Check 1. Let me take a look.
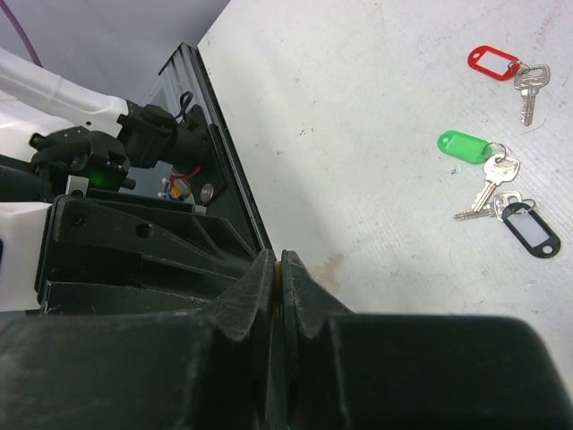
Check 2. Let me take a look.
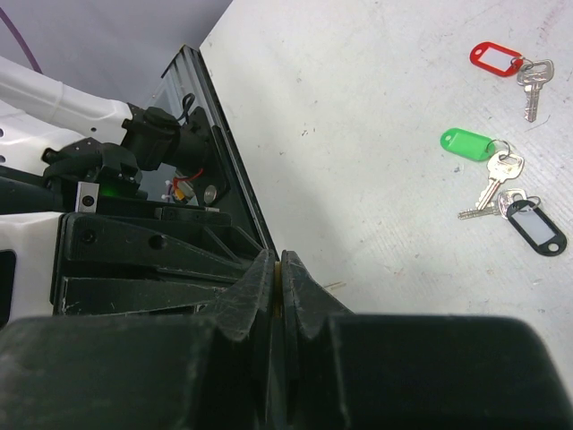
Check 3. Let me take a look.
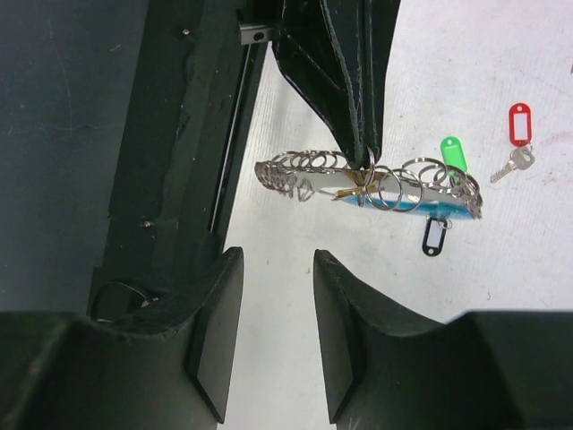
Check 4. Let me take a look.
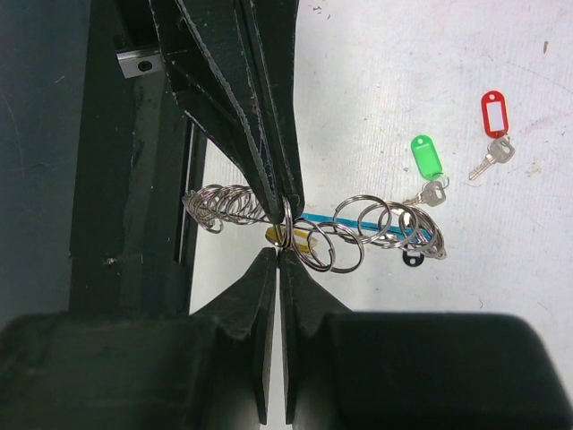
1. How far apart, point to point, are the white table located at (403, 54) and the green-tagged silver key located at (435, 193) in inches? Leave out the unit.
6.0
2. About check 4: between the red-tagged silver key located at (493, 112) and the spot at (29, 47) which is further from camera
spot at (29, 47)
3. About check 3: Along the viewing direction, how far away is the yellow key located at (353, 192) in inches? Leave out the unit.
7.5
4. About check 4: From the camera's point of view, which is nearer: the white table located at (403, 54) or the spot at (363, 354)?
spot at (363, 354)
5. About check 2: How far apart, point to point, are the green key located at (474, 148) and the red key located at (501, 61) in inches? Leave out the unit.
3.2
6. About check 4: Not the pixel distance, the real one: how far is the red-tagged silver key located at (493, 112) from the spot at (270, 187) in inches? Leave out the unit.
13.2
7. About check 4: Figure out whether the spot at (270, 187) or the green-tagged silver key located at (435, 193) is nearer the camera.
spot at (270, 187)
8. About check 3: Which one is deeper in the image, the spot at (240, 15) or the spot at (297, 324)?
spot at (297, 324)
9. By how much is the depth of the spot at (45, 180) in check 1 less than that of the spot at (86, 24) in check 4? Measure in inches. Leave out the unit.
6.3
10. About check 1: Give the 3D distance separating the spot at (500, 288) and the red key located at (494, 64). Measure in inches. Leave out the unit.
7.9
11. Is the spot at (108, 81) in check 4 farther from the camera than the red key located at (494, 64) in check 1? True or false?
true
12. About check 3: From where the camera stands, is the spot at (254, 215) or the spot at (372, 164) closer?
spot at (372, 164)
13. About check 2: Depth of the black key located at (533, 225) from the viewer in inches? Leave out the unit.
10.6
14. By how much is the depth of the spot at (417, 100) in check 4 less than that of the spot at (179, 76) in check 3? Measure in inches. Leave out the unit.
2.5
